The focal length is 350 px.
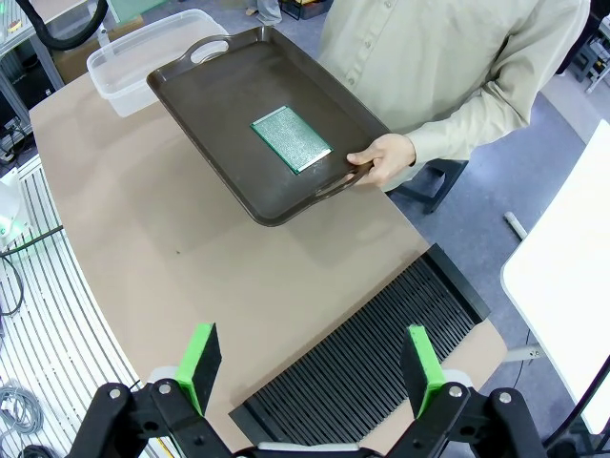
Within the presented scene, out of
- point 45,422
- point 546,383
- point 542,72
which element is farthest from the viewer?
point 546,383

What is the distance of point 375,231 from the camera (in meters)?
0.672

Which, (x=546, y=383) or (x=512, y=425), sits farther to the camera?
(x=546, y=383)

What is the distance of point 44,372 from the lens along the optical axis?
0.590 m

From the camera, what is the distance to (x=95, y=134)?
0.668m

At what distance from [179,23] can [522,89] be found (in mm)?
818

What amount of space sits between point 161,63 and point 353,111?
551 millimetres

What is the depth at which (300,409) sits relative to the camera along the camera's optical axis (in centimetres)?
51.9

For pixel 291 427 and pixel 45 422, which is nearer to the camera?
pixel 291 427

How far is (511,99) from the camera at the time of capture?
0.517 meters

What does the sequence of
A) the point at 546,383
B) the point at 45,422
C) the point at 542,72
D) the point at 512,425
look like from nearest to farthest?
the point at 512,425 → the point at 542,72 → the point at 45,422 → the point at 546,383

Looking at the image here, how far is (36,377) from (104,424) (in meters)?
0.819

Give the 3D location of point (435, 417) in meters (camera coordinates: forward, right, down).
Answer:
(0.082, 0.036, 0.050)

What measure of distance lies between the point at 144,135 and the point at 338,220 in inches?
18.41

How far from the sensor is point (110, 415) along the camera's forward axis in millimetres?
77

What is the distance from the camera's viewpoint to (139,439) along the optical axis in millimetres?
90

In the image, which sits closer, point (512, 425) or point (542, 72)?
point (512, 425)

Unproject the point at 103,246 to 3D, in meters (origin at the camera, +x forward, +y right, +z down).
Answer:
(0.586, -0.392, 0.016)

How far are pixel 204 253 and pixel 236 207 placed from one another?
11.0 centimetres

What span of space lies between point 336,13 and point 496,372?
68.63 inches

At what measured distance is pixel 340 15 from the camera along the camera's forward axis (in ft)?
2.009

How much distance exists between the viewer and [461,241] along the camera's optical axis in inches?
67.09

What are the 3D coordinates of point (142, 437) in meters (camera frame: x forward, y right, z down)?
(0.090, -0.053, 0.065)
